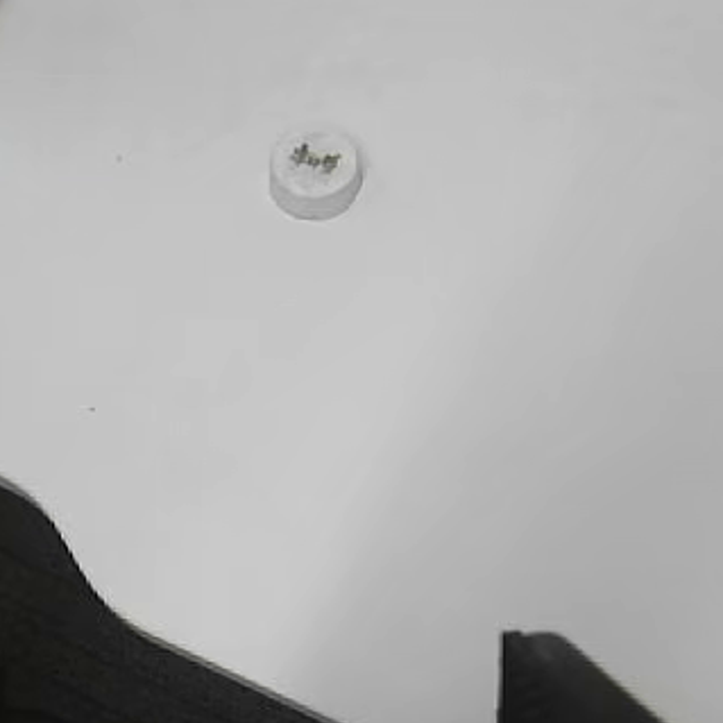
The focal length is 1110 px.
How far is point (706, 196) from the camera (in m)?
0.36
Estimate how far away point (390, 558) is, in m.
0.33
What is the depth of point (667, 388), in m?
0.34
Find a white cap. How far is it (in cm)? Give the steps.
Pixel: (316, 173)
Opposite edges: (270, 174), (361, 174)
Apparent span = 361 - 270 = 91 px
Real span: about 2.9 cm
Distance from the camera = focal length * real span / apparent span = 1110 * 2.9 / 91 = 35.4 cm
